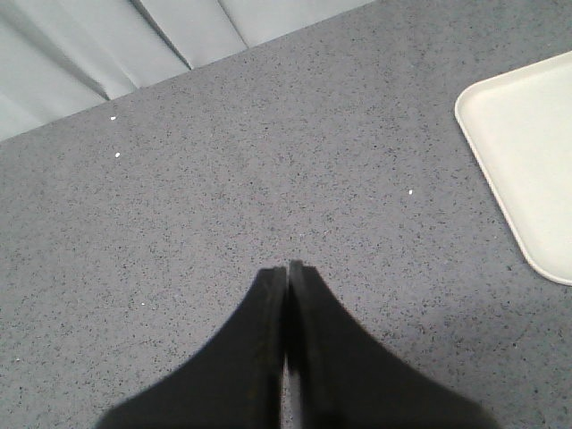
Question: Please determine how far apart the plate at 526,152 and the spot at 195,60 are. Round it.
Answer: 45 centimetres

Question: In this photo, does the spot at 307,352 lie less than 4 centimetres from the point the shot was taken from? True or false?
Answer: False

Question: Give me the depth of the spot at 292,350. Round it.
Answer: 11 centimetres

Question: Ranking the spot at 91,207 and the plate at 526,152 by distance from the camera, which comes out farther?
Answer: The spot at 91,207

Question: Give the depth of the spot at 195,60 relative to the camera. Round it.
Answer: 63 centimetres

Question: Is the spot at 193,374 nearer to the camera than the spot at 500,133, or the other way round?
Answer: The spot at 193,374

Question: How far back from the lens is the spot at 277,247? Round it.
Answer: 45 centimetres

